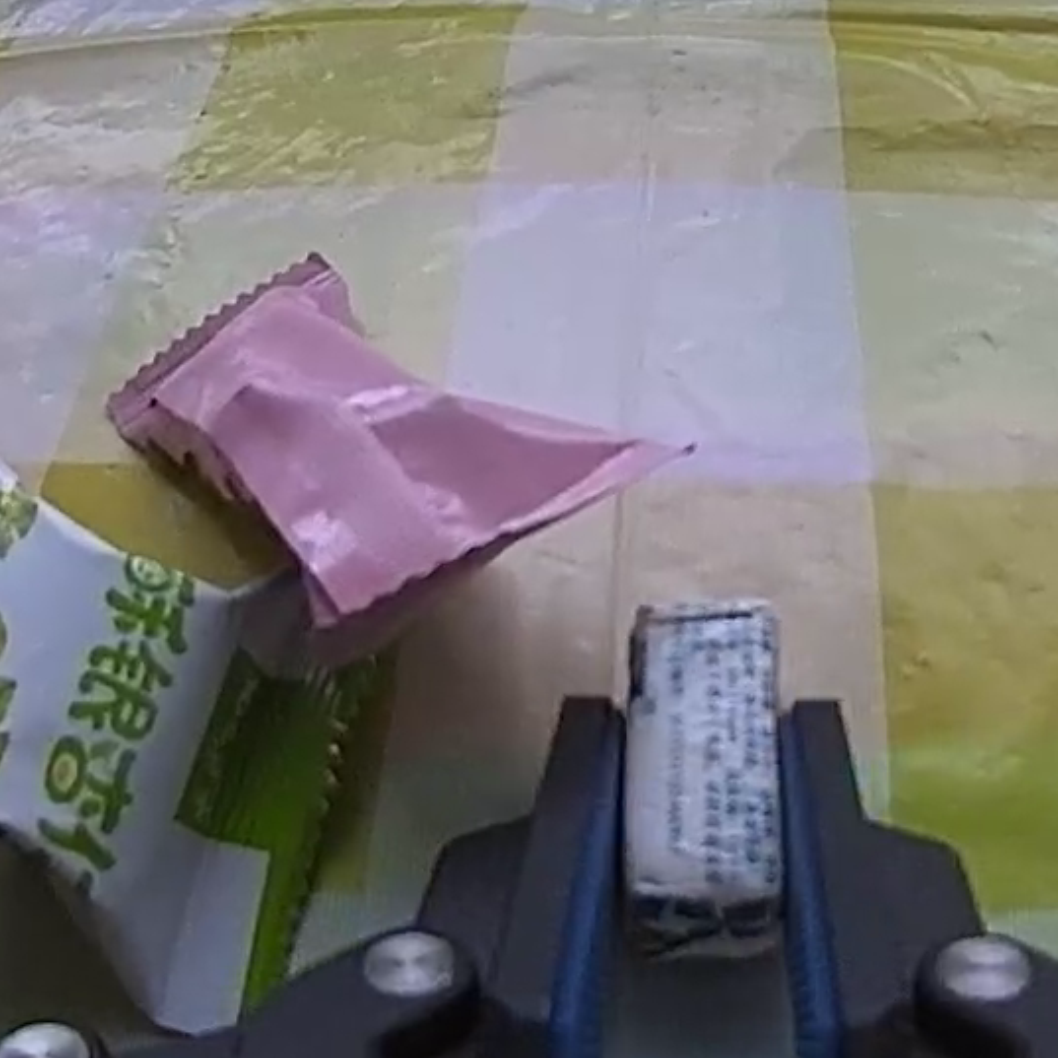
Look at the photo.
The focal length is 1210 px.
<question>From where this photo was taken, how far away is the small candy at <706, 659>?</question>
<answer>As far as I can tell, the small candy at <706, 659> is 11.7cm from the camera.</answer>
<question>From where this photo was taken, how far away is the pink packet at <389, 479>?</question>
<answer>As far as I can tell, the pink packet at <389, 479> is 11.0cm from the camera.</answer>
<question>I'm curious how wide the small candy at <706, 659> is.</question>
<answer>The small candy at <706, 659> has a width of 1.4cm.</answer>
<question>Roughly how long would you say the small candy at <706, 659> is?</question>
<answer>The longest measurement of the small candy at <706, 659> is around 3.5cm.</answer>
